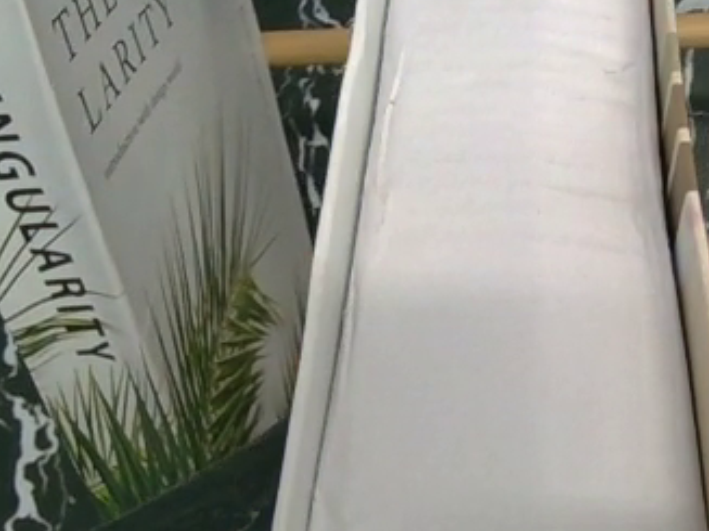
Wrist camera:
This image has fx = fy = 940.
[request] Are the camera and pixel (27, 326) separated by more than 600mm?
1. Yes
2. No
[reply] 2
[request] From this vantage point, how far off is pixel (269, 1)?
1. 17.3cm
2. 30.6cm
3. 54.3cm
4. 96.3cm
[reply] 3
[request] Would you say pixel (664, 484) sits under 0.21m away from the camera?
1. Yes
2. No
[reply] 1
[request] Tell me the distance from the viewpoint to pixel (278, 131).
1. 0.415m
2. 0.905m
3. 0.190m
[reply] 1
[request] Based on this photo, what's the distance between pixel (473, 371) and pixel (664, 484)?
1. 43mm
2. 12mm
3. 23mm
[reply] 3
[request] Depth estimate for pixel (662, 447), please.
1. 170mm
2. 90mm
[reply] 2
